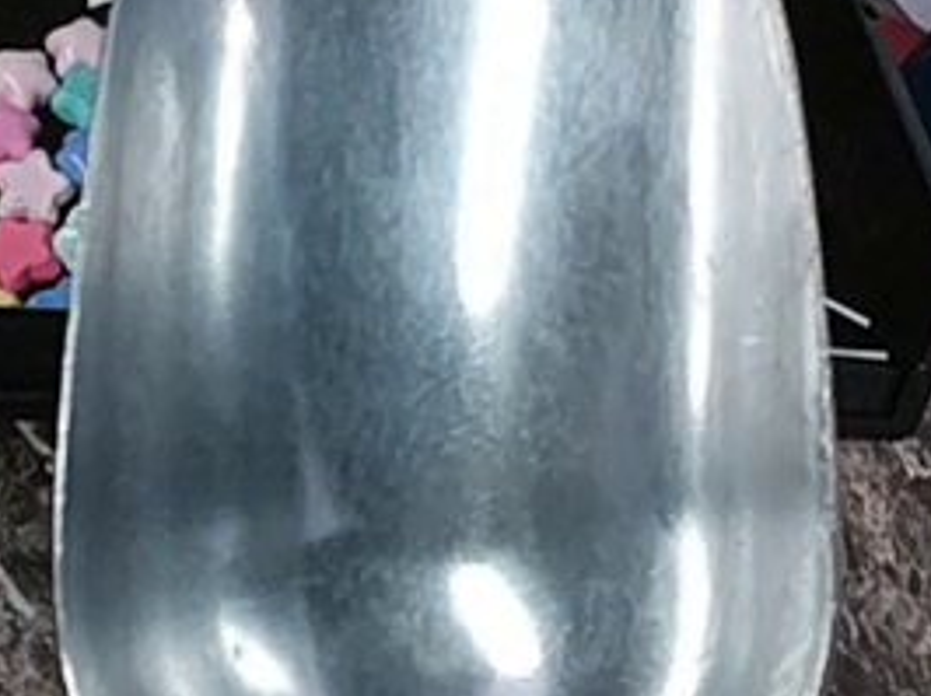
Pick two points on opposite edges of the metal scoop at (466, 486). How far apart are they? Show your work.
Actual span ≈ 5.7 cm
Edge pixels: (61, 486), (831, 486)
Apparent span = 831 - 61 = 770 px
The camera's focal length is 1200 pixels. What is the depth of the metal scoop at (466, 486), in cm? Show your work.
Distance = focal length × actual span / apparent span = 1200 × 5.7 / 770 = 8.9 cm
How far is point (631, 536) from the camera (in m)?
0.093
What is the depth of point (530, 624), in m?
0.092
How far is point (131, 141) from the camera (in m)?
0.091
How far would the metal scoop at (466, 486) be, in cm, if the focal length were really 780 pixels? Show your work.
Distance = focal length × actual span / apparent span = 780 × 5.7 / 770 = 5.8 cm
